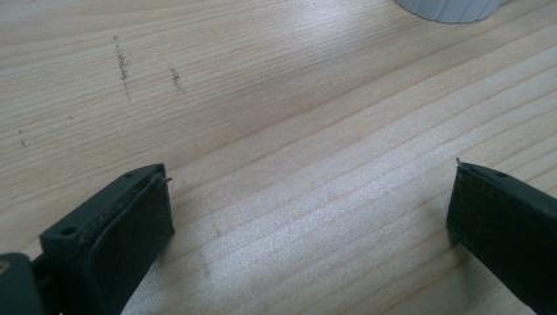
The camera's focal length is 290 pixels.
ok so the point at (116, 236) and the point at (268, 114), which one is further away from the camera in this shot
The point at (268, 114) is further.
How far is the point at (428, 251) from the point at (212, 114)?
My estimate is 0.091 meters.
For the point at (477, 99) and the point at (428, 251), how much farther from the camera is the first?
0.027 meters farther.
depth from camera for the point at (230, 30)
Maybe 0.135 meters.
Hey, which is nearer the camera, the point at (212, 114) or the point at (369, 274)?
The point at (369, 274) is closer to the camera.
